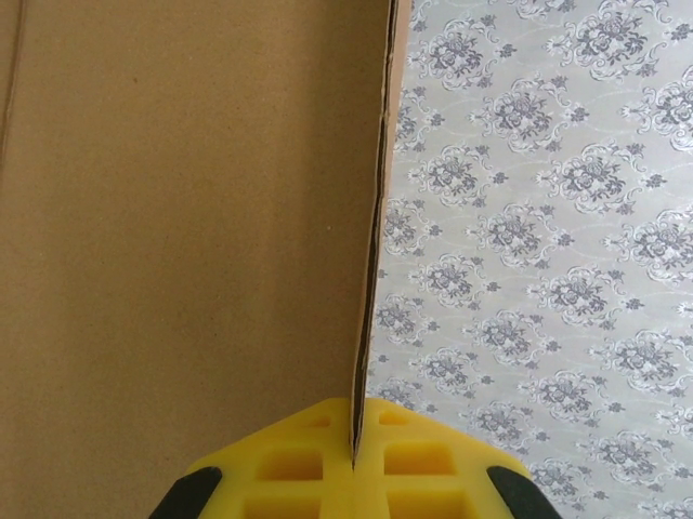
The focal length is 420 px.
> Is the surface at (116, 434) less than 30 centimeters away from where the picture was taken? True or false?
True
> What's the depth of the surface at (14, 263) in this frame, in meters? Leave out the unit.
0.152
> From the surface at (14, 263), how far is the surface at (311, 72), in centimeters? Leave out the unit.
12.7
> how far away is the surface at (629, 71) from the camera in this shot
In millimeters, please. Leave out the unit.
352
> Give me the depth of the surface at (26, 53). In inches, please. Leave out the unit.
6.0
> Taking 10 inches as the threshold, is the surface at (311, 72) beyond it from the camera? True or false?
False
